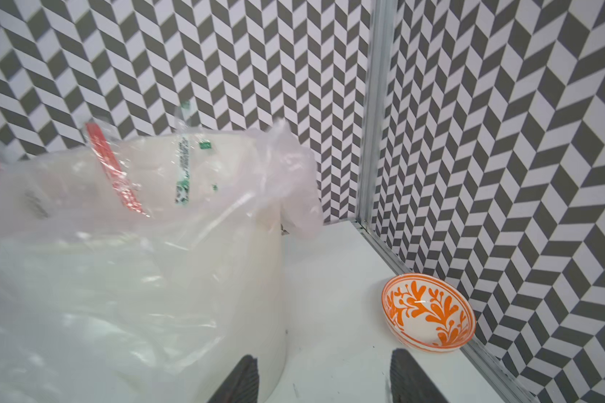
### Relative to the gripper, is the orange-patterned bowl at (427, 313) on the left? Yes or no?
No

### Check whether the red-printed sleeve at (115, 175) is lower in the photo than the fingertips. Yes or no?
No.

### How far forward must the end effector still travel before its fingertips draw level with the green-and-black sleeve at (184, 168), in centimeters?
19.2 centimeters along the approach axis.

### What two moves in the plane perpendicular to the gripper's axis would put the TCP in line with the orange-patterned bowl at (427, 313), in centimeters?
Move the gripper 18.3 centimeters to the right and 19.1 centimeters down.

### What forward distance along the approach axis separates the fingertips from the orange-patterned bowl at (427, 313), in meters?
I'd say 0.219 meters.

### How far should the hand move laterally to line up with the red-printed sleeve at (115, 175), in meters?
I'd say 0.181 meters to the left.

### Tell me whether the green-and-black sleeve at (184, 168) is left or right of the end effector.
My answer: left.

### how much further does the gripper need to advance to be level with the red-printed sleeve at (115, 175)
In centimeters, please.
Estimated 15.8 centimeters.

